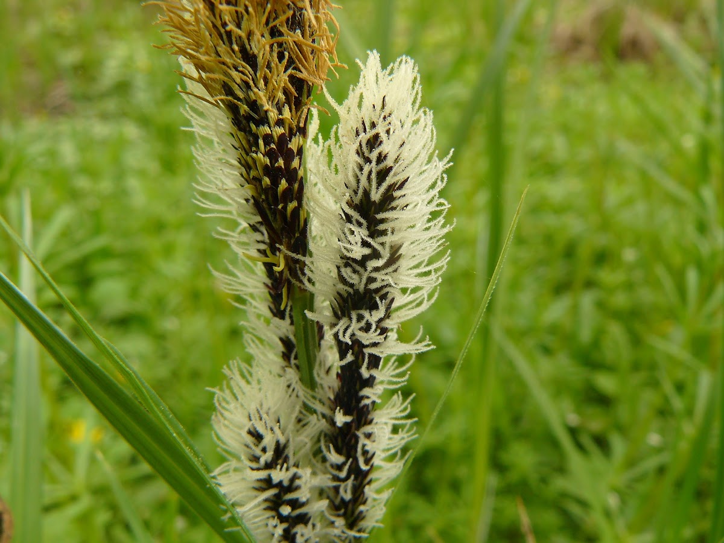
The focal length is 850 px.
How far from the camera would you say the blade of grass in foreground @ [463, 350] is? 2.4 inches.
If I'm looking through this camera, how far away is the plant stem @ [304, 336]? 2.5 inches.
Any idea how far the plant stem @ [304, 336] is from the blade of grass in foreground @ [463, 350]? 0.5 inches.
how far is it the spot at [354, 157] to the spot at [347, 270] 0.3 inches.
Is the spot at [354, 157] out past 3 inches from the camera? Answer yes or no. No.
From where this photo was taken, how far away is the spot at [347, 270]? 2.4 inches.
